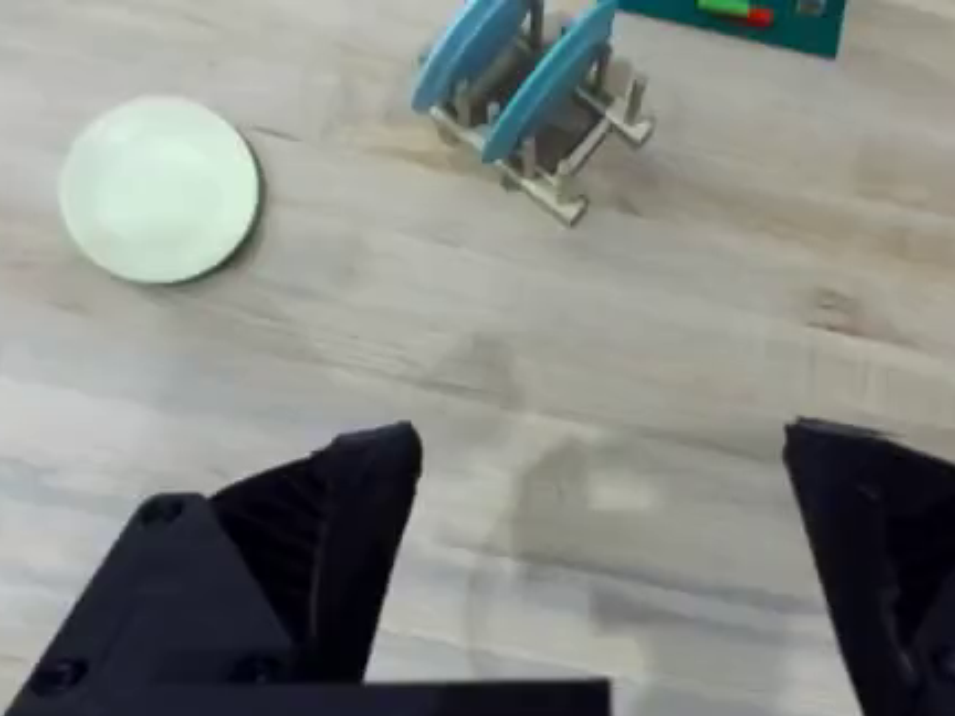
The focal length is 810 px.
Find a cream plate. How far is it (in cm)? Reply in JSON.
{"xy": [158, 173], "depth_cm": 49.4}
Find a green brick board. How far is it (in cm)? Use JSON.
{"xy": [801, 32], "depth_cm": 52.9}
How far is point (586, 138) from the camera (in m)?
0.51
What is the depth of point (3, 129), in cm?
49.1
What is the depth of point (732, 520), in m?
0.50
